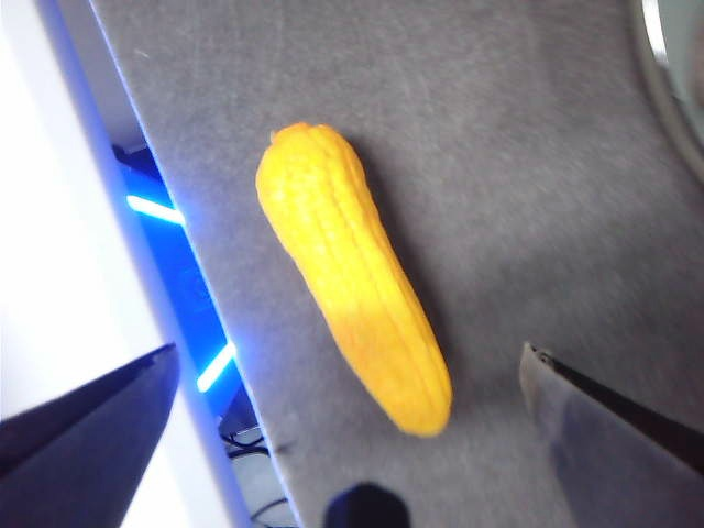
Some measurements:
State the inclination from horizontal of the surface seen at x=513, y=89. 0°.
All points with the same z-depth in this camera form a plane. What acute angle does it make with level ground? 4°.
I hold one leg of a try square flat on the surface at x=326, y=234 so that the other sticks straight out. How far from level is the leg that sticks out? 85°.
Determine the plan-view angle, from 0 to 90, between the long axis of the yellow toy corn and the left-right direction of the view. 64°.
